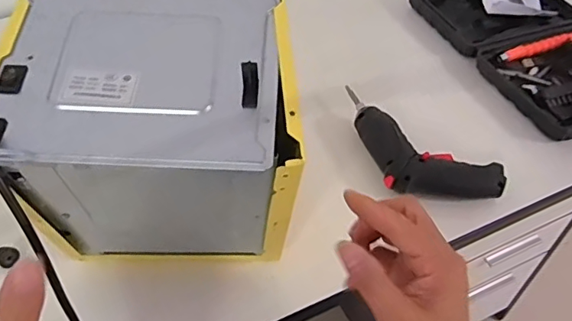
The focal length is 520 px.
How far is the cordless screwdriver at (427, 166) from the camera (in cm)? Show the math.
Edge pixels: (353, 120), (501, 195)
Physical size across the line of sight ~ 18.1 cm
Size in the image = sqrt((501 - 353)**2 + (195 - 120)**2) = 166 px
Depth = focal length * physical size / size in the image = 520 * 18.1 / 166 = 56.7 cm
